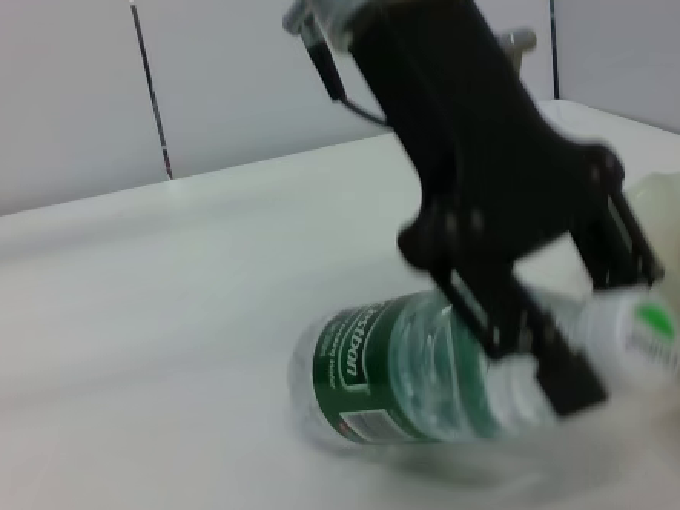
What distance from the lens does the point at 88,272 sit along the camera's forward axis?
672mm

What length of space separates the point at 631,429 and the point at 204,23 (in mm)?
579

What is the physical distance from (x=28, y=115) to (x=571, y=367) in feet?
2.19

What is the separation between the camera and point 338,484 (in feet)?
1.30

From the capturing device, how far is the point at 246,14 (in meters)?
0.85

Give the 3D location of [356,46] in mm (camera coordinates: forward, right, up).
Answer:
(304, 6, 69)

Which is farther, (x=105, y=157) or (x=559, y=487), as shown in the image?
(x=105, y=157)

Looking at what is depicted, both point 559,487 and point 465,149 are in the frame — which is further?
point 559,487

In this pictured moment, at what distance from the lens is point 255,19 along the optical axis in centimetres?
85.1

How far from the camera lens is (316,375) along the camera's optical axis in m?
0.38

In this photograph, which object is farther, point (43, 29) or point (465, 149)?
point (43, 29)

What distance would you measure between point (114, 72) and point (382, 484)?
0.56 meters

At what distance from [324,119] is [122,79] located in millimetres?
194

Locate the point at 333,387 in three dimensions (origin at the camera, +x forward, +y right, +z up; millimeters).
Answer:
(365, -2, -52)

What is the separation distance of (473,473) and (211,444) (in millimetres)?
126

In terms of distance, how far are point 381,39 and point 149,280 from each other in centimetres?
38.8

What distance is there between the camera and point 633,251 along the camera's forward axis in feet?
1.00

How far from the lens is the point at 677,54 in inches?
29.71

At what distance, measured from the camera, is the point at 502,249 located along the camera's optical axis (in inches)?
10.90

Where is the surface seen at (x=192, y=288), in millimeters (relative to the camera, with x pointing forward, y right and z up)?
(622, -98, -22)

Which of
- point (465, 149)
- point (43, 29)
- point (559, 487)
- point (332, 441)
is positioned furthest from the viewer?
point (43, 29)

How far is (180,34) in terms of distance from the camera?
0.84m

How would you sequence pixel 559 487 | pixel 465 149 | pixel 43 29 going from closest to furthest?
1. pixel 465 149
2. pixel 559 487
3. pixel 43 29
